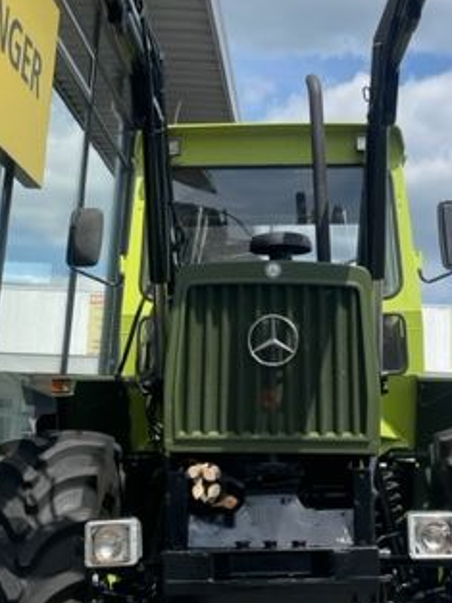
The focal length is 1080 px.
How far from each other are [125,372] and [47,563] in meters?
1.72

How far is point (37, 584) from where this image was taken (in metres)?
4.13

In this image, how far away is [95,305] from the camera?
10355mm

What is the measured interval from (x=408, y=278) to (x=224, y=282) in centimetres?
149

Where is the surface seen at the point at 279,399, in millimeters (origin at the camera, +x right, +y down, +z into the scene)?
(221, 396, 4451)

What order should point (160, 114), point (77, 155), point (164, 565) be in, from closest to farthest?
point (164, 565) → point (160, 114) → point (77, 155)

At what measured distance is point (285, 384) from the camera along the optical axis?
4468 millimetres

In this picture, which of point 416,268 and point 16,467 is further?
point 416,268

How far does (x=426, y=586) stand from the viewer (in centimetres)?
437

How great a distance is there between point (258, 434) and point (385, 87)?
183 cm

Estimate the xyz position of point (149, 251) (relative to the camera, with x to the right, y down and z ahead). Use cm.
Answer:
(-38, -25, 534)

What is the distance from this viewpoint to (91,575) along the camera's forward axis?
13.8ft

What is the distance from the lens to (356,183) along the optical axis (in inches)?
227

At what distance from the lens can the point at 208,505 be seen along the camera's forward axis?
4432 millimetres

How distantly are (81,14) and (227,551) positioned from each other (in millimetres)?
7636

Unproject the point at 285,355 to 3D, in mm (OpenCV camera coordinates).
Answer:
(245, 217, 4445)

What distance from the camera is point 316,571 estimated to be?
421cm

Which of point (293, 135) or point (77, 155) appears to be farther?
point (77, 155)

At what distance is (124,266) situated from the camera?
6047mm

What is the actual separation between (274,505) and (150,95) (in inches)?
81.7

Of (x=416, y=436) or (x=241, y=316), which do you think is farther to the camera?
(x=416, y=436)

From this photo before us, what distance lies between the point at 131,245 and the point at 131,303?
1.14ft

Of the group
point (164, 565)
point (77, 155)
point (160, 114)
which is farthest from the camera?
point (77, 155)
